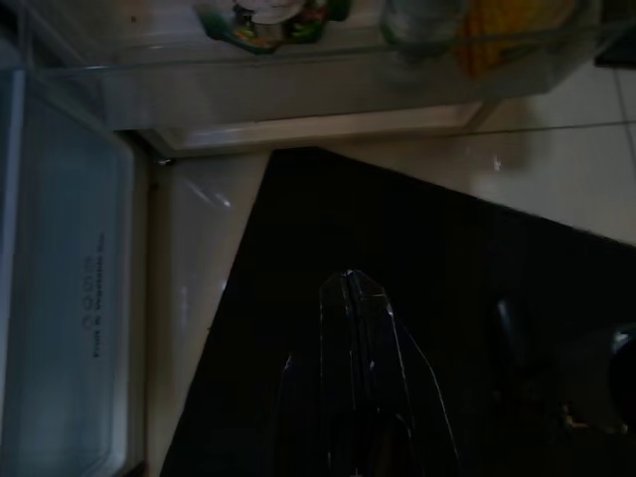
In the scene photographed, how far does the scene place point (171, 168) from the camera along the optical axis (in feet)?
2.159

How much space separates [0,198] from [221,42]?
0.820 feet

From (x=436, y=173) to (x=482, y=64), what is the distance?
35.5 centimetres

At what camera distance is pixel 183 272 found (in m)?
0.631

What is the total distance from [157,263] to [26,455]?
0.303 m

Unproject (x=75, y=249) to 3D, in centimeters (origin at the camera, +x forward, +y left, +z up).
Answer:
(46.7, 28.8, -1.2)

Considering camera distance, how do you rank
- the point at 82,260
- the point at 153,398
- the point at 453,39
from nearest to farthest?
the point at 453,39 → the point at 82,260 → the point at 153,398

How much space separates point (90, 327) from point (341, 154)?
442mm

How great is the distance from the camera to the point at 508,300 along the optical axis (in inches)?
24.39

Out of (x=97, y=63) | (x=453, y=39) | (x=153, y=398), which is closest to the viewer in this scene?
(x=453, y=39)

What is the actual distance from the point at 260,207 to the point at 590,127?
57.2 cm

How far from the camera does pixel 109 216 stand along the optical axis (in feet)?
1.775

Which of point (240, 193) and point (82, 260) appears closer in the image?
point (82, 260)

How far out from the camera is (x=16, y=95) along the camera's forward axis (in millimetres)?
382

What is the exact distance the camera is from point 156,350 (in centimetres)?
60.8

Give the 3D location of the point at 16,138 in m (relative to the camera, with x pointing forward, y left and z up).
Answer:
(0.376, 0.289, 0.097)

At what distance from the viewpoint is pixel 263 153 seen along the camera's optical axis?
666 mm

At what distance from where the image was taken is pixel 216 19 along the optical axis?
31.3 cm

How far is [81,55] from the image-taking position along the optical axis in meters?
0.327

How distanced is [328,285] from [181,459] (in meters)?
0.630

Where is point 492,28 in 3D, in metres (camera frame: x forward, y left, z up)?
(0.287, -0.127, 0.154)

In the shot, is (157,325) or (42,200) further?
(157,325)

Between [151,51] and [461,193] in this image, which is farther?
[461,193]
